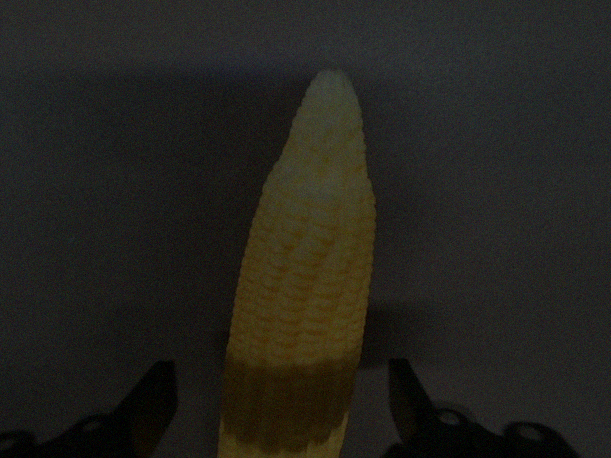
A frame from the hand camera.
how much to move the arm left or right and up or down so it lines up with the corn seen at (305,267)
Right: 1.0 centimetres / up: 5.6 centimetres
